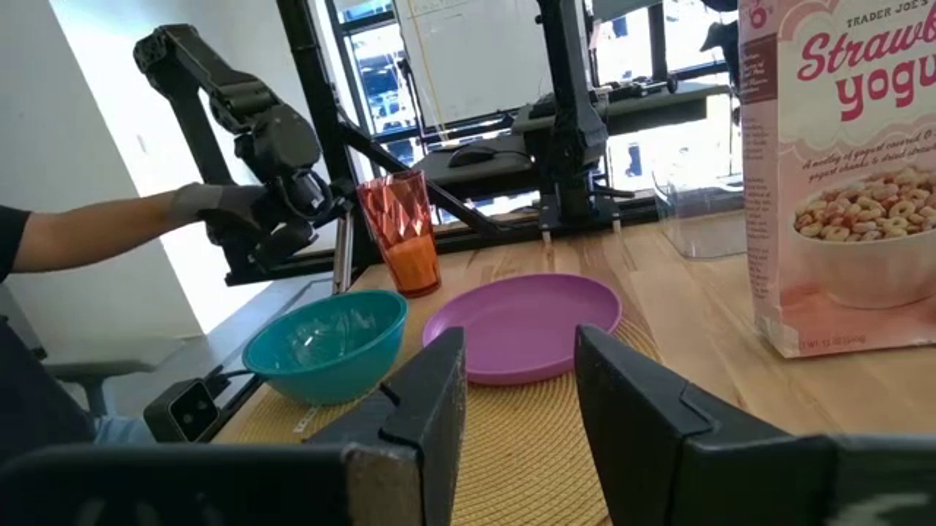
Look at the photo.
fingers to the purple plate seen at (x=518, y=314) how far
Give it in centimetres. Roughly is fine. 41
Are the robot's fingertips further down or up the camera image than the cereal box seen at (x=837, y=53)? down
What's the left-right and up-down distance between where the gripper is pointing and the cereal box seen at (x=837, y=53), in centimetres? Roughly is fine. right 21, then up 8
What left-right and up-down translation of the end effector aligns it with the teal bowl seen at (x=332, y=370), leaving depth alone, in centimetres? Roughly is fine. left 13, then down 16
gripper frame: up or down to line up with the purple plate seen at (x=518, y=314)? down
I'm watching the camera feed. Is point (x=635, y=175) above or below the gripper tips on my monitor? above
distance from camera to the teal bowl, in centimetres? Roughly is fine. 38
